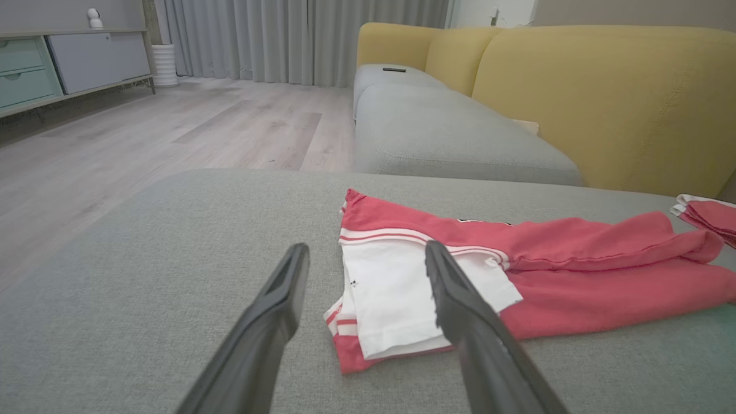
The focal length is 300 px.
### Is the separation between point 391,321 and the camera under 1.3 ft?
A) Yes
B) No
A) Yes

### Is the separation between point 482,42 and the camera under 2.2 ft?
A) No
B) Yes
A) No

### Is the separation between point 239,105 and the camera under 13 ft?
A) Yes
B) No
A) Yes

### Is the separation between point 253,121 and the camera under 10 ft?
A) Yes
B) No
A) Yes

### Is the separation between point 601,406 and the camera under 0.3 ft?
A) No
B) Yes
A) No

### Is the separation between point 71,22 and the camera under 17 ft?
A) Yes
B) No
A) Yes

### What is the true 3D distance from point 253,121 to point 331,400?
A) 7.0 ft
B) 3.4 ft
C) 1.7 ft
A) 7.0 ft

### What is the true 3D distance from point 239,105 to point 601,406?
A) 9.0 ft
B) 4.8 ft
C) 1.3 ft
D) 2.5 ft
A) 9.0 ft

